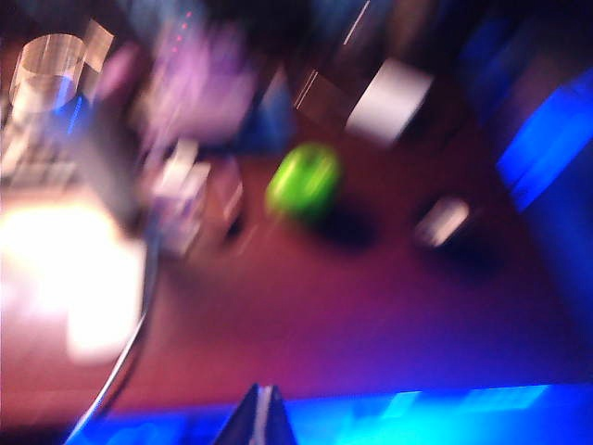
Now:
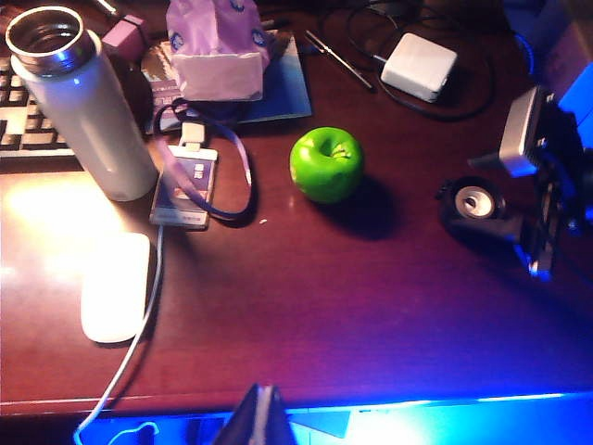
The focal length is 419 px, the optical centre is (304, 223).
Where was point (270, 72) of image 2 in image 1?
[253, 105]
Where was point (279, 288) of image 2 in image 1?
[266, 296]
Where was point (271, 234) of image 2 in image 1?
[258, 247]
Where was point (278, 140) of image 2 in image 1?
[260, 168]
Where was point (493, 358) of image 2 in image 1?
[466, 354]
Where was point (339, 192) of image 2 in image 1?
[319, 206]
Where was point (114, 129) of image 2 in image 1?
[114, 151]
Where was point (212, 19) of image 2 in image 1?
[202, 59]
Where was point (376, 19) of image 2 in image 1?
[349, 61]
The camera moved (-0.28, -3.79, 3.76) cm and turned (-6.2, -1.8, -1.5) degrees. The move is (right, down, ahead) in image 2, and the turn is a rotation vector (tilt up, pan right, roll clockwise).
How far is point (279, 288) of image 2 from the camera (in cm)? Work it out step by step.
Same point in image 1: (266, 296)
Lens distortion: small
With the camera's turn undone = (266, 296) rotated by (6.2, 1.8, 1.5) degrees = (278, 249)
Disparity in y = 249 − 288 = -39 px
Pixels from centre = 249 − 223 = 26 px
Depth = (focal length × move down − pixels from centre × move ahead) / disparity = (419 × (-3.79) − 26 × 3.76) / (-39) = (-1588.01 − 97.76) / (-39) = -1685.77 / (-39) = 43.2 cm
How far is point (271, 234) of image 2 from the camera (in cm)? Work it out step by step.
Same point in image 1: (258, 247)
Lens distortion: small
With the camera's turn undone = (258, 247) rotated by (6.2, 1.8, 1.5) degrees = (271, 201)
Disparity in y = 201 − 234 = -33 px
Pixels from centre = 201 − 223 = -22 px
Depth = (focal length × move down − pixels from centre × move ahead) / disparity = (419 × (-3.79) − (-22) × 3.76) / (-33) = (-1588.01 − (-82.72)) / (-33) = -1505.29 / (-33) = 45.6 cm
